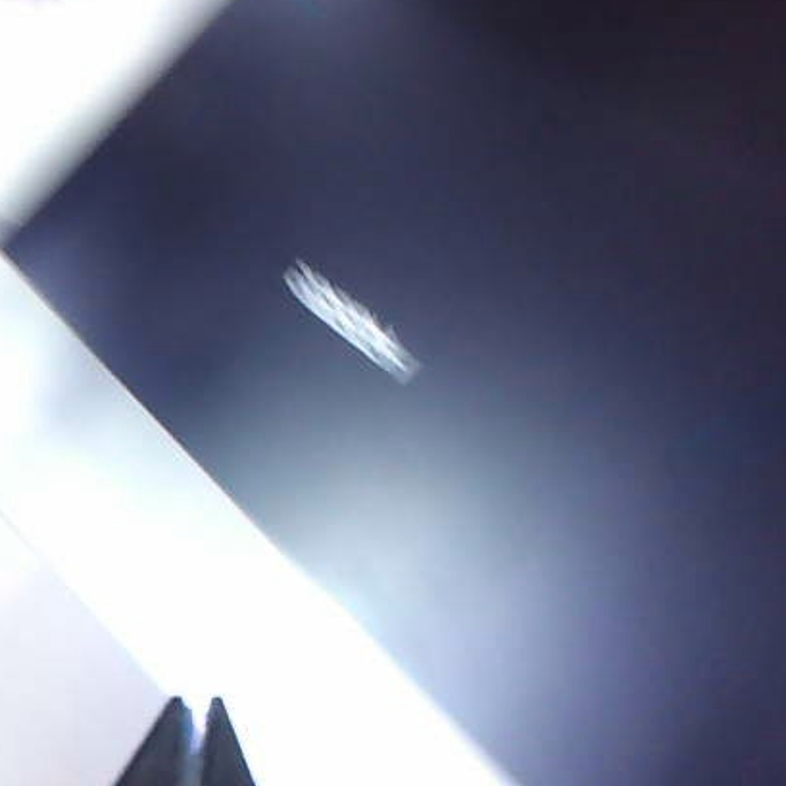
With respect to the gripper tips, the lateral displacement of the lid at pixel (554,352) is 8.7 cm right.
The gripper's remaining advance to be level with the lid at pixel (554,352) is 16.2 cm.
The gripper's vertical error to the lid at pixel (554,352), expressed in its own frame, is 4.9 cm down.
